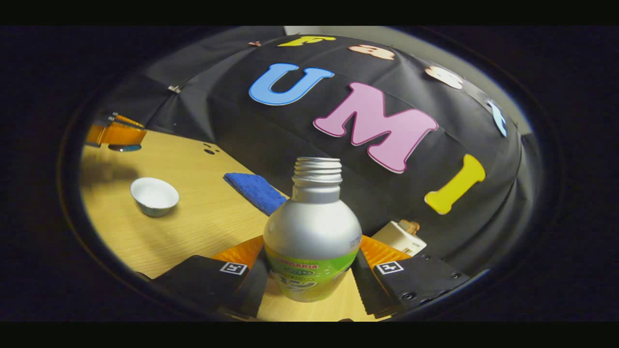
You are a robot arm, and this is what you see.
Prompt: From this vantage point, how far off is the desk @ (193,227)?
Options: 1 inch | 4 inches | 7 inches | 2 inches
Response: 7 inches

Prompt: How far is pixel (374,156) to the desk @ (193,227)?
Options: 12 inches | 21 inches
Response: 21 inches

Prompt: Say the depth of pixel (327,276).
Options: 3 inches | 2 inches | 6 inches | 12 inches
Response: 3 inches

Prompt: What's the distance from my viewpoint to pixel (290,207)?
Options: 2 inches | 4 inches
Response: 4 inches

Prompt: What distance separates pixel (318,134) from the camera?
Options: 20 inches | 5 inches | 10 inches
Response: 20 inches

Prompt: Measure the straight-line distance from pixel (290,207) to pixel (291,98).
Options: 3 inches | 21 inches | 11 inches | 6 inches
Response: 21 inches

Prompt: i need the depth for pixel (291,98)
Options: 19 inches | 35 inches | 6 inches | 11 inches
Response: 19 inches

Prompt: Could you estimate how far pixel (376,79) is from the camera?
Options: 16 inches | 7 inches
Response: 16 inches

